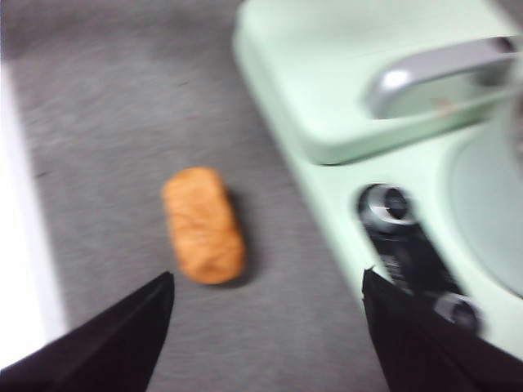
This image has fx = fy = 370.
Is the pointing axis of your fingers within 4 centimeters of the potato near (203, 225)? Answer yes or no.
No
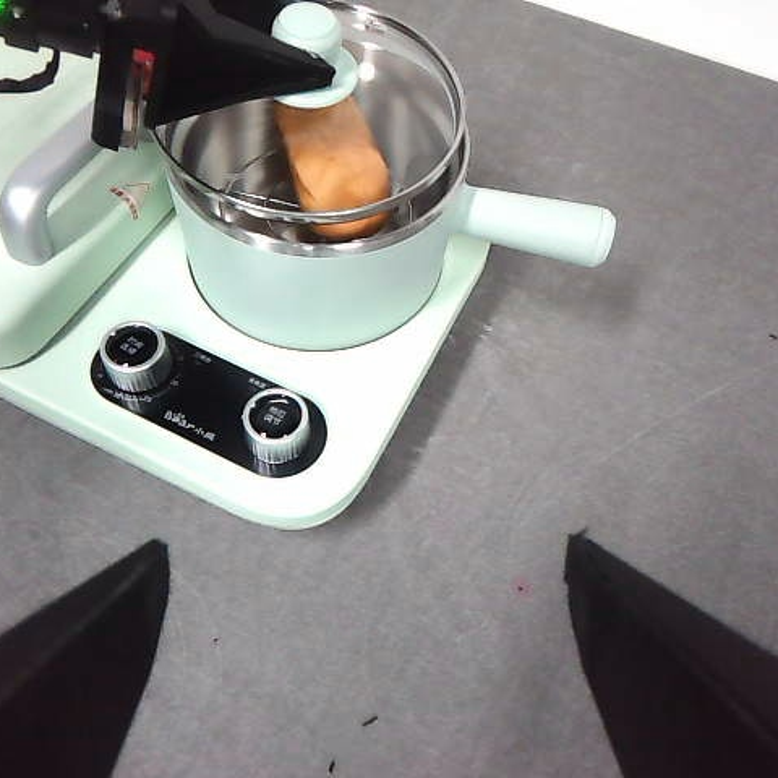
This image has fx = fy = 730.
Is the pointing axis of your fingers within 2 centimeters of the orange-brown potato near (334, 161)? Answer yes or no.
No
